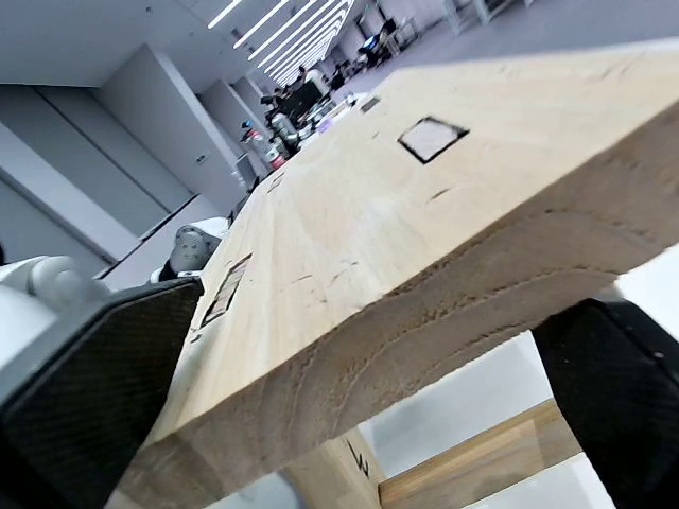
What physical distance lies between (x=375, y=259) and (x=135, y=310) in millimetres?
54

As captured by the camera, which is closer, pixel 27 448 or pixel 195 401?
pixel 27 448

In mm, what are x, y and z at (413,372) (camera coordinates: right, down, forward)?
(13, 22, 69)

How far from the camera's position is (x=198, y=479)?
7.9 centimetres

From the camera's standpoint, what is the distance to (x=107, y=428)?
0.201ft

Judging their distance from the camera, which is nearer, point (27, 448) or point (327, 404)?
point (27, 448)

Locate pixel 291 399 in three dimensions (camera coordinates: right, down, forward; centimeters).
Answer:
(-1.3, 2.8, 6.9)

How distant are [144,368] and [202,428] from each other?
18 mm

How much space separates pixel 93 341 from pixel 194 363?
0.092ft

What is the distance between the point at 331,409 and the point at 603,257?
0.062 metres

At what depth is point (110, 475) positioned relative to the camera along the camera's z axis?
61 millimetres

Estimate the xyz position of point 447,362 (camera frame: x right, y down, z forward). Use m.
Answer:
(0.021, 0.020, 0.069)

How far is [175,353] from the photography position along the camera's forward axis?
0.080 metres

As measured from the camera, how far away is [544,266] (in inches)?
2.39

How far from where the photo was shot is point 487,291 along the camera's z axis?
6.2 cm

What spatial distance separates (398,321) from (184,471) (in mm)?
66

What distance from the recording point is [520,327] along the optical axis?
68mm

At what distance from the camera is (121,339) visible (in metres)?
0.066

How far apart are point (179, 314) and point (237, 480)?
43 mm

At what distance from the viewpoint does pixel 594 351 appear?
6.1 cm
